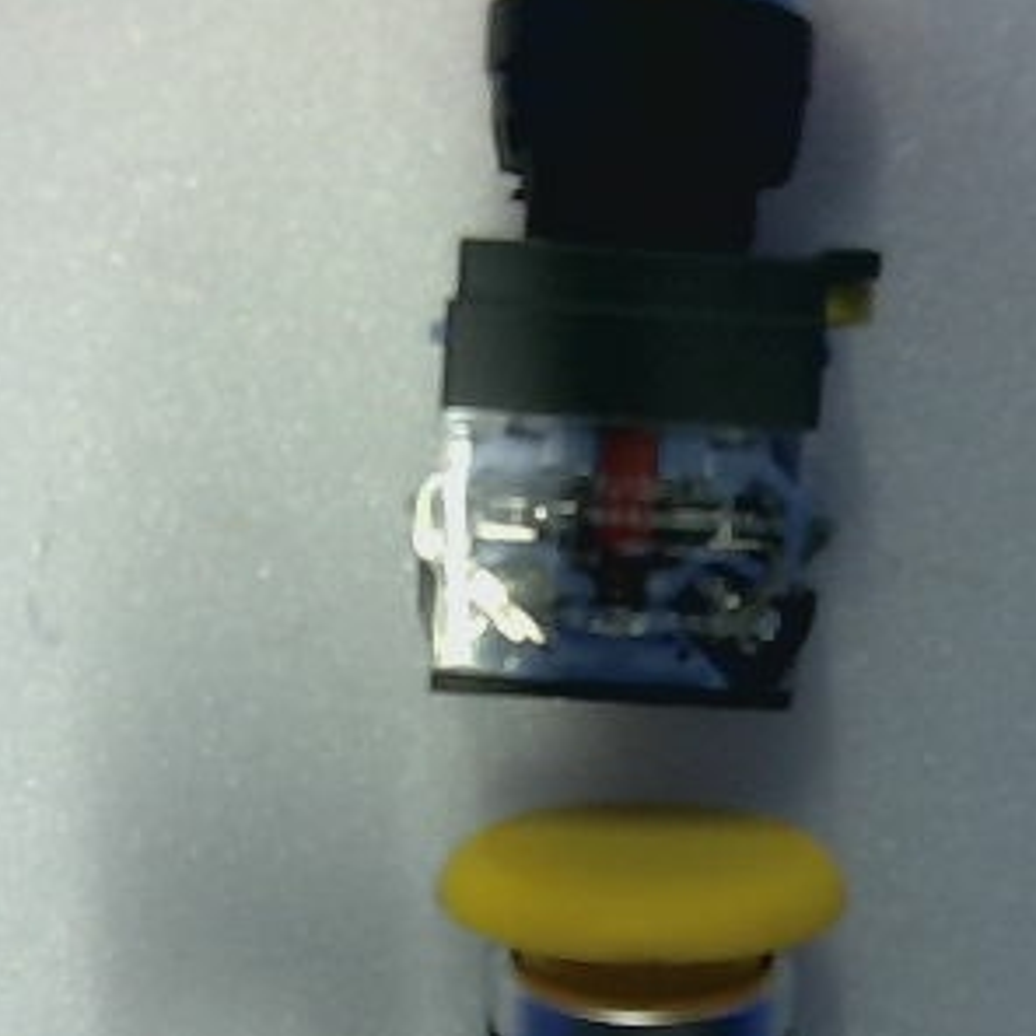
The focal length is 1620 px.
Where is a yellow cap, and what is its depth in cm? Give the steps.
Position in the image: (593, 887)
Endpoints: (442, 885), (841, 885)
Size in pixels = 841 - 442 = 399 px
Actual size ≈ 3.9 cm
Distance = focal length · actual size / size in pixels = 1620 · 3.9 / 399 = 15.8 cm
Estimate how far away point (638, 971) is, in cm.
15.8
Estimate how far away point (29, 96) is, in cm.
17.7
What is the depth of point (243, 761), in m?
0.188
